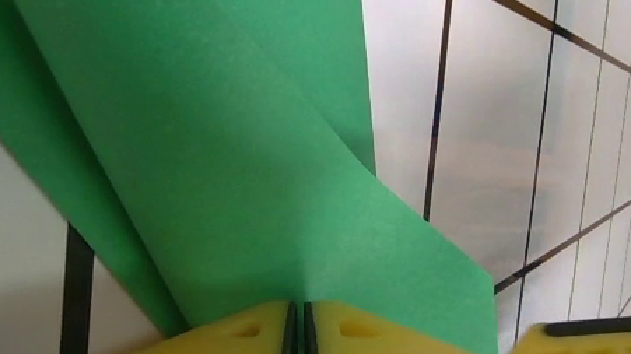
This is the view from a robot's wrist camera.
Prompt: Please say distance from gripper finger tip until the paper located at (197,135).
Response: 4.1 centimetres

